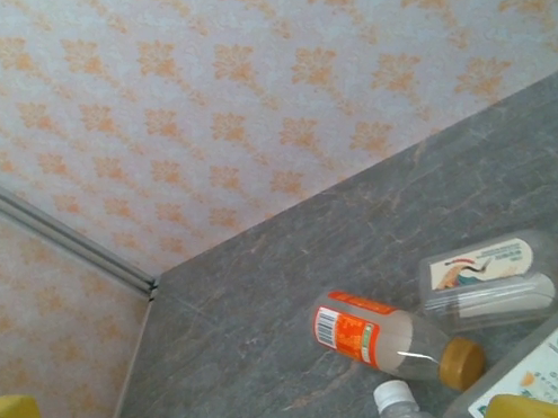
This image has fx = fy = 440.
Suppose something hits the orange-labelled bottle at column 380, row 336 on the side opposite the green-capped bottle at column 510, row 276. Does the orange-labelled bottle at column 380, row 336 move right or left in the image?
right
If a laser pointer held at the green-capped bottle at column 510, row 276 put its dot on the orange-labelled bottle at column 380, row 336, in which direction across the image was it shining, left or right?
left
